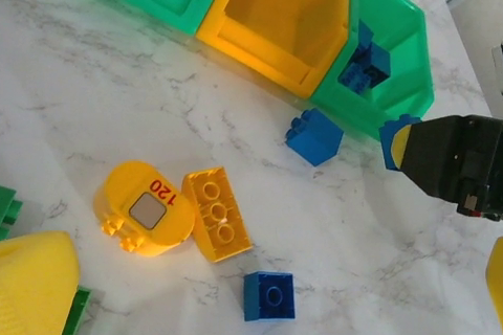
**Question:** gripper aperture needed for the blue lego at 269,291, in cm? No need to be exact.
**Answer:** 4

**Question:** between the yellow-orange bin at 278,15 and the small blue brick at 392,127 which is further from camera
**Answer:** yellow-orange bin

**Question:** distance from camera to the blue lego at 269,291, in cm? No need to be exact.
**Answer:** 29

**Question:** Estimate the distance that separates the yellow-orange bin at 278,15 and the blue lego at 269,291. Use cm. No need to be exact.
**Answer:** 29

